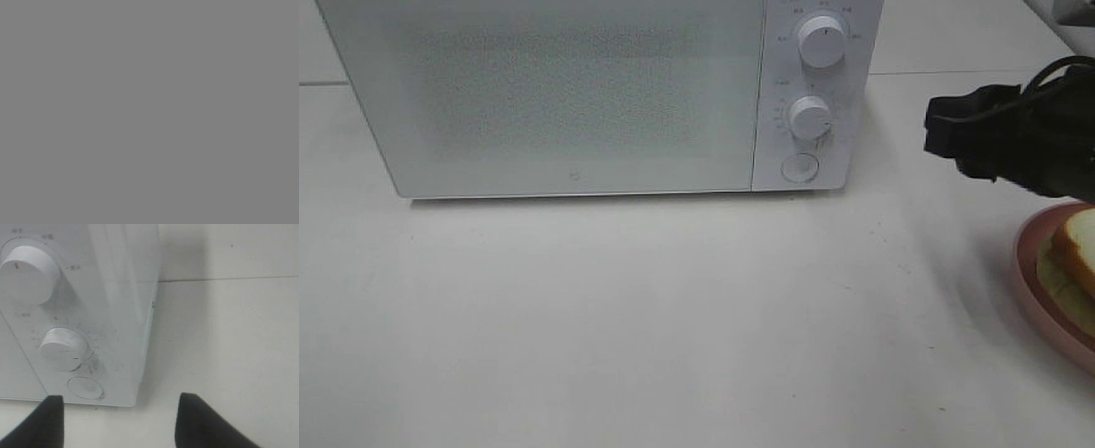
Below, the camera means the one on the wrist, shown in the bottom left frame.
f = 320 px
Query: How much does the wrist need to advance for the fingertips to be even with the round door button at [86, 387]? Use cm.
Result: ~17.0 cm
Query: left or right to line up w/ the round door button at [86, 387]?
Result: Left
